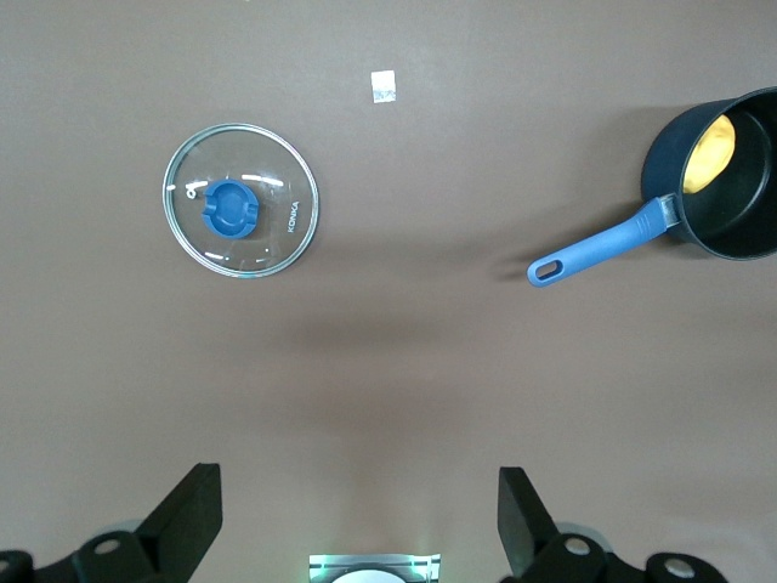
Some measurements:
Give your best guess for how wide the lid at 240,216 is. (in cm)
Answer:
17.1 centimetres or so.
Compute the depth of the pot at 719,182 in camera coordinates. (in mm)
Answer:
Approximately 541 millimetres.
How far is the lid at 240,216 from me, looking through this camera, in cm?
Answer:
Roughly 49.3 centimetres.
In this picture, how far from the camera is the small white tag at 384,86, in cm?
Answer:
50.4 centimetres or so.
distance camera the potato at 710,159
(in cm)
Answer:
It's 50.0 centimetres away.
